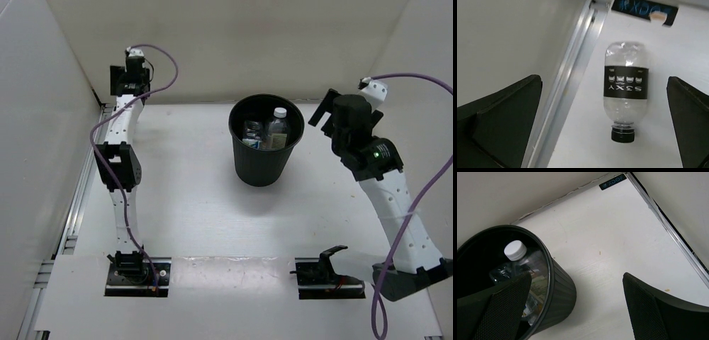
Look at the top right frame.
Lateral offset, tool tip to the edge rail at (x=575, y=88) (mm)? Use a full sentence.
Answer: The arm's lateral step to align the jaws with the edge rail at (x=575, y=88) is 60 millimeters left.
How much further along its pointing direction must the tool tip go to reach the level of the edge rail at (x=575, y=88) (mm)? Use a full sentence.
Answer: The forward offset of the edge rail at (x=575, y=88) from the gripper's fingertips along the tool axis is 132 millimeters.
